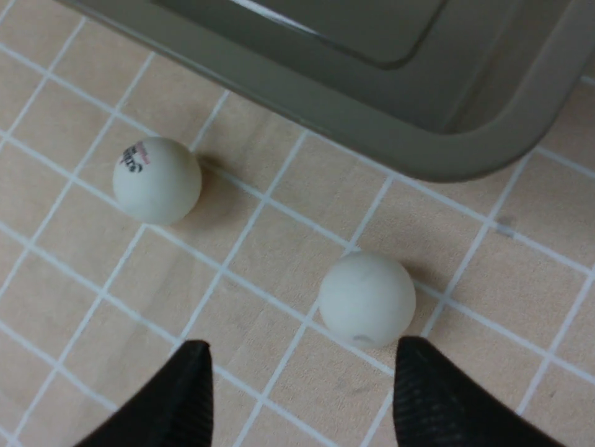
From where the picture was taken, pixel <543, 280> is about 24.5 cm away.
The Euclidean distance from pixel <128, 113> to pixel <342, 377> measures 17.0 cm.
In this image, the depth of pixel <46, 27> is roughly 30.9 cm.
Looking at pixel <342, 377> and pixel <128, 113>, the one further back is pixel <128, 113>.
